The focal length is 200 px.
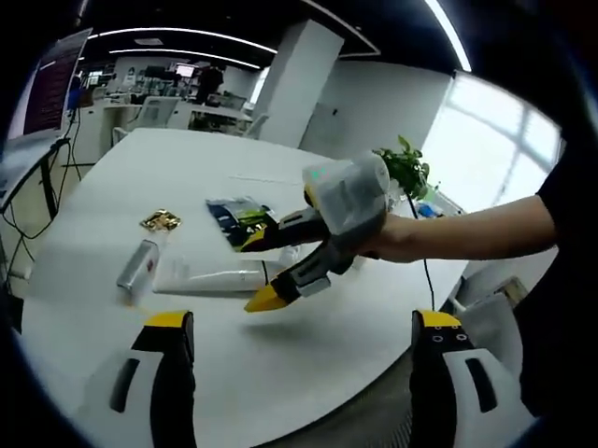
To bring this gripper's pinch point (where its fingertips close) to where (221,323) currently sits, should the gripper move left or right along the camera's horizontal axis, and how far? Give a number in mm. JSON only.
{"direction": "left", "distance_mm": 95}

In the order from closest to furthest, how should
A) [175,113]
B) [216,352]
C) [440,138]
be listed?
[216,352]
[175,113]
[440,138]

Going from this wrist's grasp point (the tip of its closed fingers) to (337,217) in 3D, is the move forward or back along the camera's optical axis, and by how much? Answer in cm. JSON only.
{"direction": "forward", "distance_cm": 5.0}

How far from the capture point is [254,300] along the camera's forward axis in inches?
7.75

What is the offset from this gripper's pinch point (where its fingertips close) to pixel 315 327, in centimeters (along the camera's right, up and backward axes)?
(1.9, -9.3, -12.2)

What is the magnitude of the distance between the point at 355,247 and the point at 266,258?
0.578 feet

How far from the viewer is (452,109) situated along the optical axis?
1.700 m

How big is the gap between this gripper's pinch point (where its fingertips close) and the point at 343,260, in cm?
8.8

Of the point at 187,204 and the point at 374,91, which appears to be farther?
the point at 374,91

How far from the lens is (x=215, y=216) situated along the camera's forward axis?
14.29 inches

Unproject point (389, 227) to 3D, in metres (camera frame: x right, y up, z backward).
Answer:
(0.093, -0.004, -0.200)

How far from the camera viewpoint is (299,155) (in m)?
1.102

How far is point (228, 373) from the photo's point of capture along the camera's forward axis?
0.501 ft

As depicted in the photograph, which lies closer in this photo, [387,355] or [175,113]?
[387,355]

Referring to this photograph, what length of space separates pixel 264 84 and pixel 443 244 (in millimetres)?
3490

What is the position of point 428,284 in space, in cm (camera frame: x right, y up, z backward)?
(34.1, -16.6, -44.1)

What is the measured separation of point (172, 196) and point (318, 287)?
1.201 ft

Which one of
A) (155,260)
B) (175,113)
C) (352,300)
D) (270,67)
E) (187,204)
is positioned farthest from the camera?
(270,67)

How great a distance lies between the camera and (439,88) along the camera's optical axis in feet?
5.750

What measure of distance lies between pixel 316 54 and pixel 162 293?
11.108 ft

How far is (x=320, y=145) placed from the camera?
11.677 feet

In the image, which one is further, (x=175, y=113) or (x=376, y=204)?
(x=175, y=113)

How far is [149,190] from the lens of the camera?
1.116 ft

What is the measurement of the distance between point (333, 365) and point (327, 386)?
32 mm

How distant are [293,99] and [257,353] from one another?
3177 millimetres

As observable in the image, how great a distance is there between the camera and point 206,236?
0.310m

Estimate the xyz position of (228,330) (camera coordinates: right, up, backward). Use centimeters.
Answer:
(-8.8, -12.7, -19.7)
